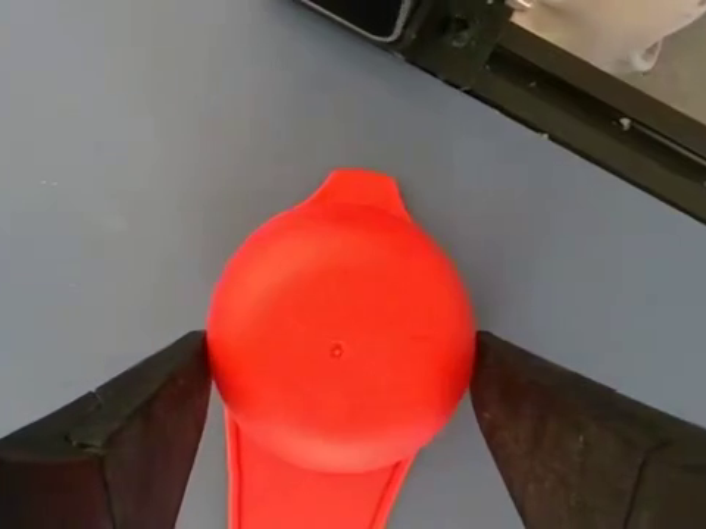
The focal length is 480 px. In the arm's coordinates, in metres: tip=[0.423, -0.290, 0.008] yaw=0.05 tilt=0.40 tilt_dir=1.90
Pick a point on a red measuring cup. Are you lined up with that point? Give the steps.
Red measuring cup: pixel (340, 350)
Spot straight below the gripper: (340, 352)
Offset right in the picture ≈ 0.000 m
Offset up in the picture ≈ 0.003 m
Picture right, in the arm's axes = (cos(yaw), sin(yaw)) = (cos(0.05), sin(0.05)) = (0.999, 0.050)
Picture up, in the arm's axes = (-sin(yaw), cos(yaw)) = (-0.050, 0.999)
Move = offset right × picture right + offset up × picture up = 0.000 × (0.999, 0.050) + 0.003 × (-0.050, 0.999) = (0.000, 0.003) m
New position = tip + move = (0.423, -0.290) + (0.000, 0.003) = (0.423, -0.287) m
Length of the move = √(0.000² + 0.003²) = 0.003 m
Lined up (within 0.02 m)? 0.003 < 0.02, so yes
